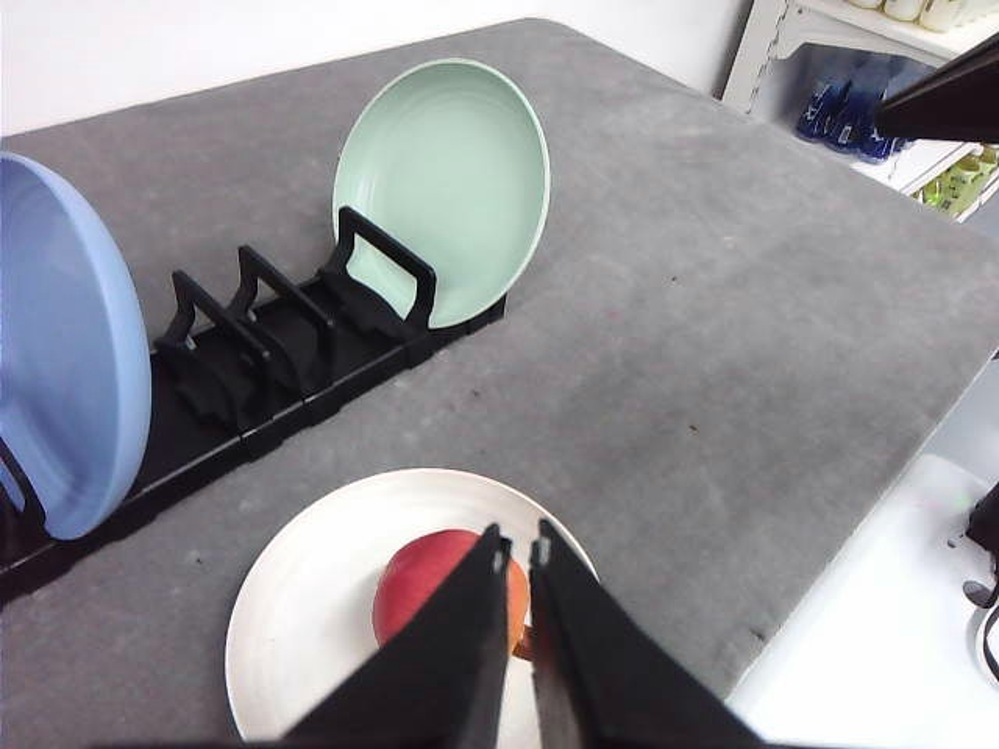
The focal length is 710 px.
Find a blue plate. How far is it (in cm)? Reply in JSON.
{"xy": [64, 398], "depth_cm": 40.9}
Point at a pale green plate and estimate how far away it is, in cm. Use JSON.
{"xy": [451, 178], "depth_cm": 56.7}
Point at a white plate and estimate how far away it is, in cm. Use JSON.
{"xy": [314, 603], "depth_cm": 40.0}
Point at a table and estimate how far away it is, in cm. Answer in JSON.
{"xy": [734, 344], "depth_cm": 62.0}
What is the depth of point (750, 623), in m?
0.437
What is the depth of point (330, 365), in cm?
48.4
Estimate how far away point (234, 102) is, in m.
0.795
